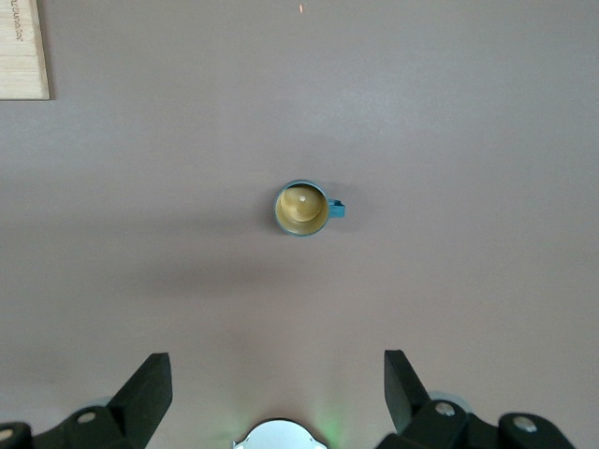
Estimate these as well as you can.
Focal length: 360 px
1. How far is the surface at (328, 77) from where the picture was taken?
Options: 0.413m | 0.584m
0.584m
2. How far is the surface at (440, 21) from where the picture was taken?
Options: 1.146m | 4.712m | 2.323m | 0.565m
0.565m
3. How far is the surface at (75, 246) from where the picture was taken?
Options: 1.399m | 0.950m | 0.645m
0.645m
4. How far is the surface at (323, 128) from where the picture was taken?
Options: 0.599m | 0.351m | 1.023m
0.599m
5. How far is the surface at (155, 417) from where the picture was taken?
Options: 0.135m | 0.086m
0.135m
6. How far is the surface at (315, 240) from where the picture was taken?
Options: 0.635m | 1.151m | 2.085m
0.635m
